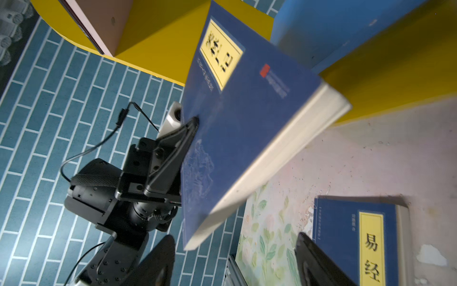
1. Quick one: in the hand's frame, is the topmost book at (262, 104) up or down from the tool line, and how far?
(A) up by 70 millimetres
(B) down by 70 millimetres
(A)
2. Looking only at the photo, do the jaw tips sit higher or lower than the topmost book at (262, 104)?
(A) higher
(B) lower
(B)
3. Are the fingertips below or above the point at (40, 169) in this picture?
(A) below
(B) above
(A)
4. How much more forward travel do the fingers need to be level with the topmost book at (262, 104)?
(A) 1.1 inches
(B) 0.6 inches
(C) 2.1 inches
(B)
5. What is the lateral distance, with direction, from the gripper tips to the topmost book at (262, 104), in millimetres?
right by 15 millimetres
